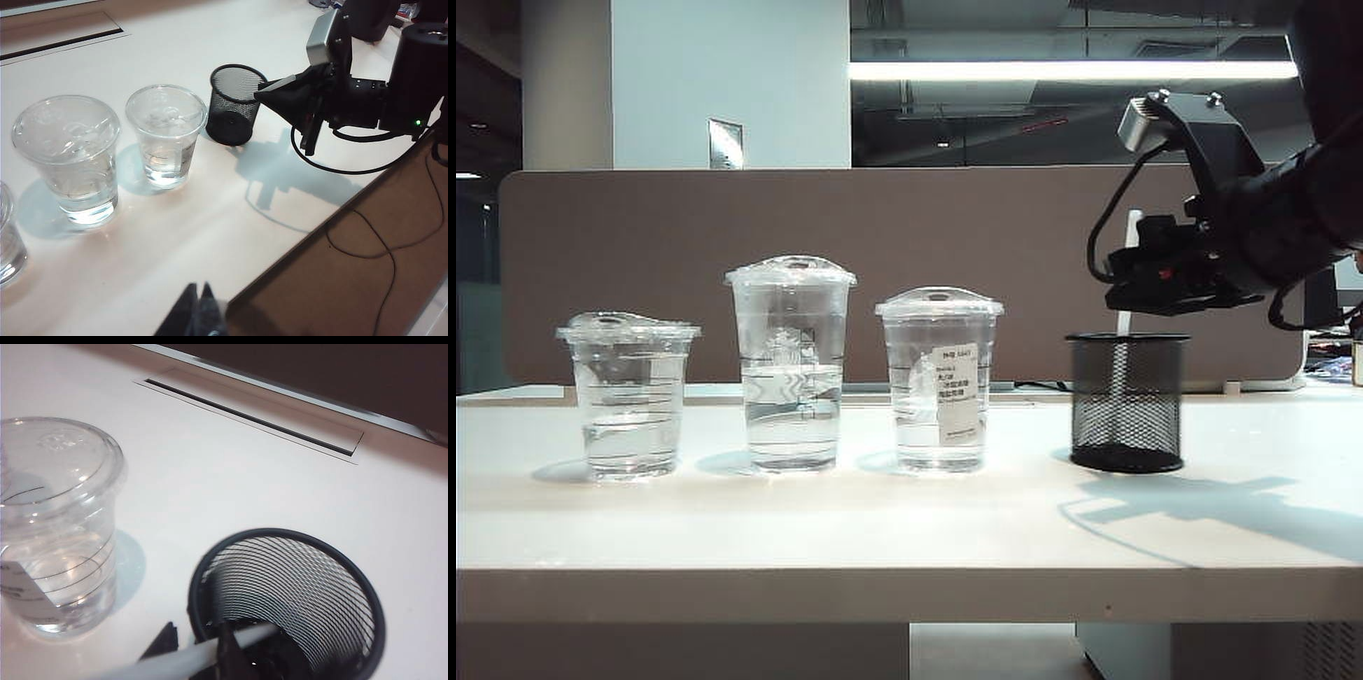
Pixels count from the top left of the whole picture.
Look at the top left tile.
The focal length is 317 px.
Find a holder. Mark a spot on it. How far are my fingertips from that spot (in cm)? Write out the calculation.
Where the fingertips would meet: at (198, 296), depth ≈ 9.5 cm
Holder: at (235, 106), depth ≈ 46.8 cm
Ahead = object depth - fingertip depth = 46.8 - 9.5 = 37.3 cm
Right of the fingertips ≈ 1.7 cm
Down from the fingertips ≈ -13.1 cm
Distance = √(ahead² + right² + down²) = √(37.3² + 1.7² + (-13.1)²) = 39.6 cm
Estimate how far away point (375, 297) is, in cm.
119.5
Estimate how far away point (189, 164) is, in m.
0.442
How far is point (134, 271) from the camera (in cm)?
37.9
